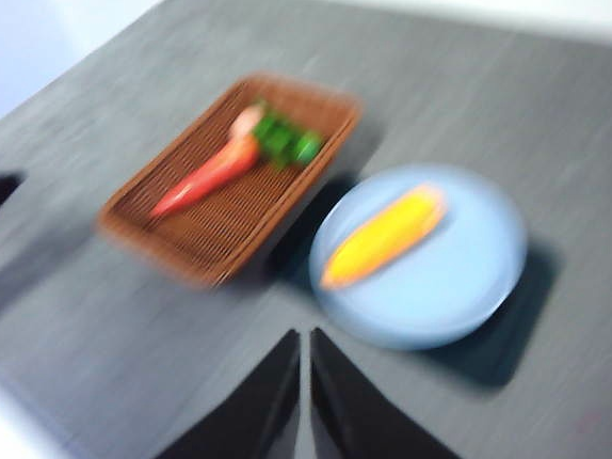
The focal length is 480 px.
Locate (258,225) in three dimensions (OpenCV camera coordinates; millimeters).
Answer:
(-48, -4, 480)

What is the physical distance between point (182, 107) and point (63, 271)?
1.024 ft

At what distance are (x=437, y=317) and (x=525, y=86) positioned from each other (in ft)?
1.235

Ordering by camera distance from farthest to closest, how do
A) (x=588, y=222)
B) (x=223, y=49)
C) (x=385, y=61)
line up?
(x=223, y=49) → (x=385, y=61) → (x=588, y=222)

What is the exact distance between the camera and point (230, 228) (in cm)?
55.6

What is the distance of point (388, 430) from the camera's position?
75 millimetres

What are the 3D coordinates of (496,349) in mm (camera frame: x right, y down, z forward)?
(168, 106, 427)

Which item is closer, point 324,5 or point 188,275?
point 188,275

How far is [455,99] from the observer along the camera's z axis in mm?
655

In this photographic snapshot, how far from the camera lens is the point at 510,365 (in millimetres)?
416

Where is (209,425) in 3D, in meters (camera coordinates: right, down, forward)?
(-0.015, 0.031, 0.077)

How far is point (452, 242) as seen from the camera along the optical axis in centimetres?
50.0

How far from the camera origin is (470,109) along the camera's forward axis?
640 mm

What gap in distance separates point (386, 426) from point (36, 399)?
0.501 m

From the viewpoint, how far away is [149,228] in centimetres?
57.4

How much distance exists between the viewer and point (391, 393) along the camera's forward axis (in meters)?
0.422

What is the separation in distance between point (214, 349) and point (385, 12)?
0.637m

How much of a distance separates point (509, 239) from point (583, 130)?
219mm

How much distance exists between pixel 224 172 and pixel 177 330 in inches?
7.60

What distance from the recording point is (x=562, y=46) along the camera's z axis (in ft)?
2.251

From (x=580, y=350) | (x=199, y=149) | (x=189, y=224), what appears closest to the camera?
(x=580, y=350)

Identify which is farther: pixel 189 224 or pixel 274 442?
pixel 189 224

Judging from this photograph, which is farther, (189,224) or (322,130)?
(322,130)
